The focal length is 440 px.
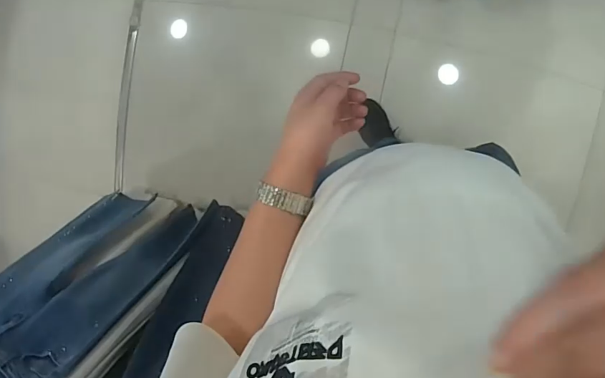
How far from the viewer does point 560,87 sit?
1277mm

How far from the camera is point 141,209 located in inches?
55.25

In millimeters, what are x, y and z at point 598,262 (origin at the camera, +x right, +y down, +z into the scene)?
(87, 22, 107)

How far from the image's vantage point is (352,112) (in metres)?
0.53

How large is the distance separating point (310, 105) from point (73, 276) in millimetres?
774

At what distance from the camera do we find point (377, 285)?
277 mm

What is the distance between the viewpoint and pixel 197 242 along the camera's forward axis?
3.906 feet

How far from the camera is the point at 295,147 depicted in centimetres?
48.1

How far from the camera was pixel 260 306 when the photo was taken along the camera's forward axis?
0.42 meters

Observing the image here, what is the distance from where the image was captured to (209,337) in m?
0.37

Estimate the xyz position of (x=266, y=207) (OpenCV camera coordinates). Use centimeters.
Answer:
(-3.9, 2.0, 47.0)

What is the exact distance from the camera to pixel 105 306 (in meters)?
0.85

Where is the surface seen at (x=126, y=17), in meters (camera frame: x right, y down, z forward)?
(-0.692, -0.652, 1.498)
